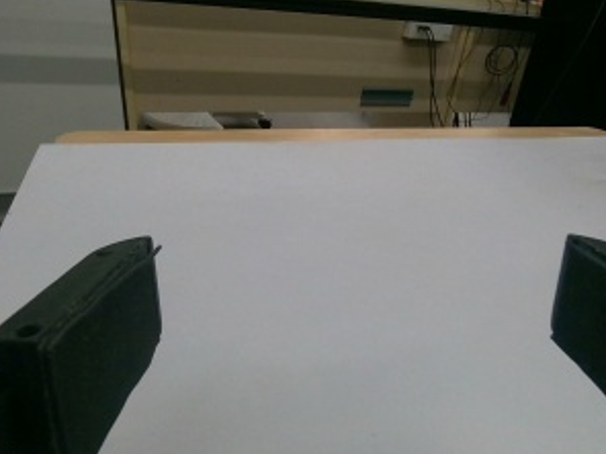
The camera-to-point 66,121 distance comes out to 4.4 feet.
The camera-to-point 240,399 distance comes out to 0.6 feet.
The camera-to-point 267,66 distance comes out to 4.8 feet.
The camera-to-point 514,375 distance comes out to 0.7 feet.
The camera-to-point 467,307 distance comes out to 0.9 feet.
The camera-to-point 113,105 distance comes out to 4.5 feet.
